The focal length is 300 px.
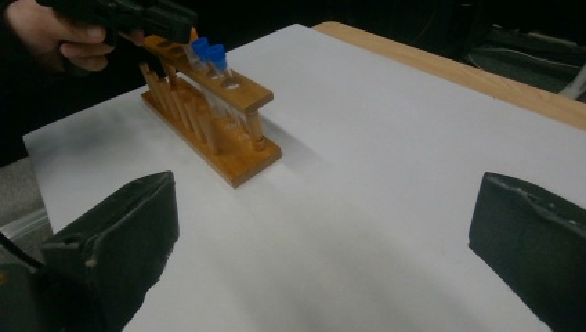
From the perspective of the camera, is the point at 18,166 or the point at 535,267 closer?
the point at 535,267

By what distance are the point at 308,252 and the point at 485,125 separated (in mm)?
266

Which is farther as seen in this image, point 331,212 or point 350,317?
point 331,212

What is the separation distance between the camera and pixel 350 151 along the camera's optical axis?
1.123 ft

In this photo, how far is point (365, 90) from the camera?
0.426m

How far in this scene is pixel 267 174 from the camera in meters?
0.327

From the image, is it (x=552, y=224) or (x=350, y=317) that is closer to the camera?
(x=552, y=224)

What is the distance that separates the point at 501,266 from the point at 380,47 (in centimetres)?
55.0

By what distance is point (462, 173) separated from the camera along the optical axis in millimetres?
306

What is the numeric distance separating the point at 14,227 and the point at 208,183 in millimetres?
1232

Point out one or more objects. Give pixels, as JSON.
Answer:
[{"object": "wooden rack", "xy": [214, 125]}]

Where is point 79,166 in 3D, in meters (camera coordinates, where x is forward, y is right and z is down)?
(0.359, -0.257, 0.000)

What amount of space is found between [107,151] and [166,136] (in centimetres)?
7.4

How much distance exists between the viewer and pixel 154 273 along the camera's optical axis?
7.4 cm

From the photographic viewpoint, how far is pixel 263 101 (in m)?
0.281

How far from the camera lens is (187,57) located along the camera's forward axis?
0.348 metres

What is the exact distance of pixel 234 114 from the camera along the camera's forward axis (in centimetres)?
32.9

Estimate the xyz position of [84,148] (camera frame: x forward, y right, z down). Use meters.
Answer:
(0.384, -0.267, -0.023)
